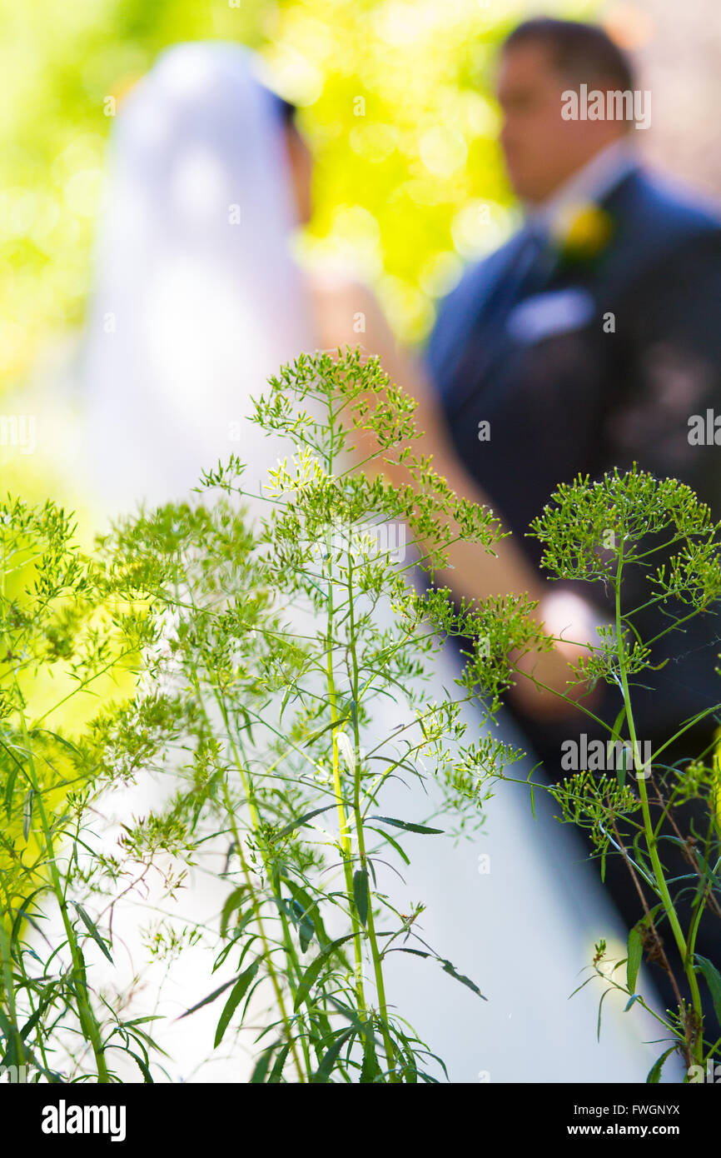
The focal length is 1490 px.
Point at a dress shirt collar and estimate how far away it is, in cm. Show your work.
Location: (584, 186)
Endpoints: (529, 227), (633, 150)
Span in the image = sqrt((633 - 529)**2 + (227 - 150)**2) = 129 px
Real span ~ 16.1 cm
Distance from the camera = focal length * real span / span in the image = 1490 * 16.1 / 129 = 186.0 cm
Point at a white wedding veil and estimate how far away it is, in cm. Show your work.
Location: (190, 279)
Endpoints: (159, 501), (218, 43)
Span in the image = sqrt((218 - 159)**2 + (501 - 43)**2) = 462 px
Real span ~ 57.8 cm
Distance from the camera = focal length * real span / span in the image = 1490 * 57.8 / 462 = 186.4 cm
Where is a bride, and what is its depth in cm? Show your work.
Location: (195, 411)
Endpoints: (132, 92), (569, 1078)
Span in the image = sqrt((569 - 132)**2 + (1078 - 92)**2) = 1079 px
Real span ~ 134.7 cm
Distance from the camera = focal length * real span / span in the image = 1490 * 134.7 / 1079 = 186.0 cm
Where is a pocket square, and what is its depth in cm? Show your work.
Location: (549, 315)
Endpoints: (506, 328), (593, 301)
Span in the image = sqrt((593 - 506)**2 + (328 - 301)**2) = 91 px
Real span ~ 11.4 cm
Distance from the camera = focal length * real span / span in the image = 1490 * 11.4 / 91 = 186.7 cm
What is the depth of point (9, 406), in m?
1.880
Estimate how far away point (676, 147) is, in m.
1.846
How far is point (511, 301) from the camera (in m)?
1.879
